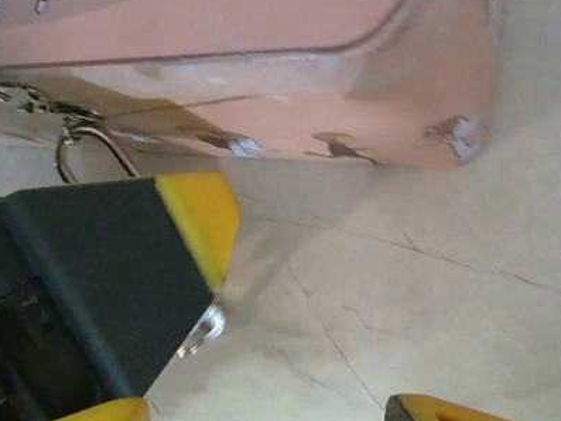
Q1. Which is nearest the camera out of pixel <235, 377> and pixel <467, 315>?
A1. pixel <467, 315>

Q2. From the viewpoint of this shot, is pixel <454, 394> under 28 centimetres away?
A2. Yes.

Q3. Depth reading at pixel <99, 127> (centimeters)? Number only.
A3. 18.8

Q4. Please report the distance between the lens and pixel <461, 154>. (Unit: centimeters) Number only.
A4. 16.9

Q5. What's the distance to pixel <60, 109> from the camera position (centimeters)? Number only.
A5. 17.5

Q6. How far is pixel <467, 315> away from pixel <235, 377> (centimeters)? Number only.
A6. 8.3

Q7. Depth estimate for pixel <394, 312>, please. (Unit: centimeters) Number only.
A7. 17.7

